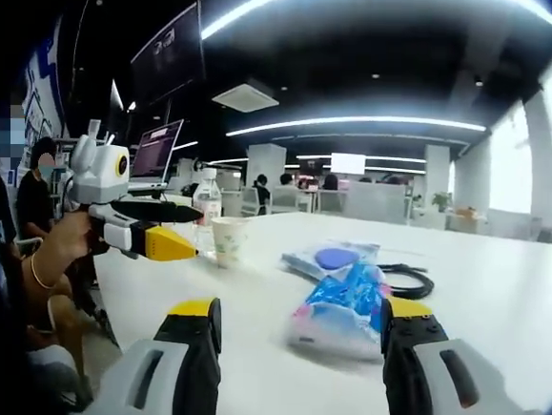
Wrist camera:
Query: Which sits in front relative to the camera, the spot at (288, 52) or the cup seen at (228, 240)?
Result: the cup seen at (228, 240)
Query: Which sits in front relative to the camera, the laptop seen at (159, 160) or the spot at (378, 136)?
Result: the laptop seen at (159, 160)
Query: Camera distance of the blue bag seen at (342, 302)?
Result: approx. 5.8 inches
Query: In this picture, how far from the camera is the spot at (287, 129)?
Result: approx. 192.0 inches
Query: Out of the spot at (228, 273) and the spot at (320, 48), which is closer in?
Result: the spot at (228, 273)
Query: between the packet seen at (332, 260) and the spot at (413, 319) which is further from camera
Result: the packet seen at (332, 260)
Query: Can you tell how far the spot at (291, 271) is from the camera?
Result: approx. 13.7 inches
Query: How much distance lies between the spot at (228, 273) and the packet seen at (332, 260), point to point?
Result: approx. 7.5 inches
